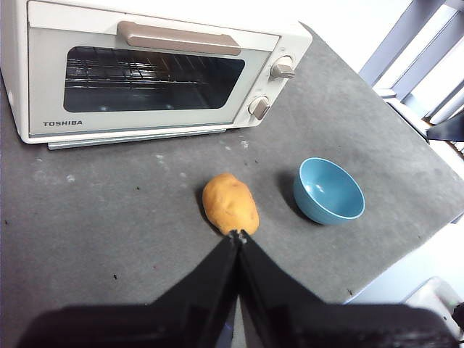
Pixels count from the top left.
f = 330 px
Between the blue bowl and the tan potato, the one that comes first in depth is the tan potato.
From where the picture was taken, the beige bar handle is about 12 inches away.
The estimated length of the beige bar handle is 5 inches.
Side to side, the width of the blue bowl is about 5 inches.
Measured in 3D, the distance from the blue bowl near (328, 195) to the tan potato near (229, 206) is 9 inches.
